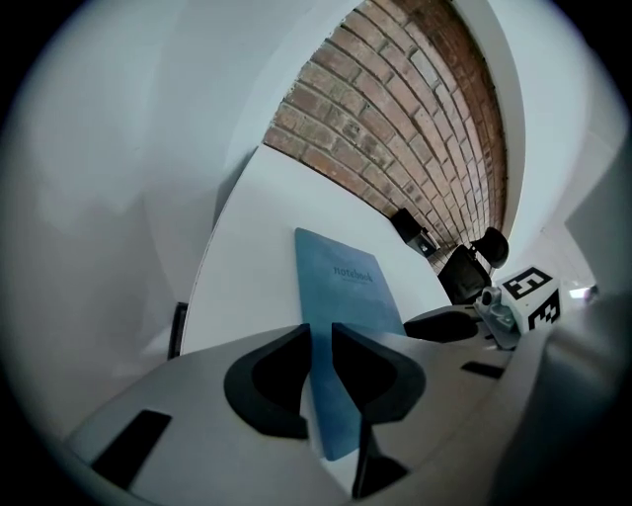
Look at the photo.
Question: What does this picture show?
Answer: A fisheye view from a gripper with black fingers over a blue notebook on a white table, with a brick wall behind.

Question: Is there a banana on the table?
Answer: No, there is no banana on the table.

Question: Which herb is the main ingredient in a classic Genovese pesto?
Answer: Basil

Question: How much extra depth does point <278, 171> have over the notebook at <348, 282> in cm?
Answer: 10.1 cm

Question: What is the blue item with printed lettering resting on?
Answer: A white table

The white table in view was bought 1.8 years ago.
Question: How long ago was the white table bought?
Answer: The white table was bought 1.8 years ago.

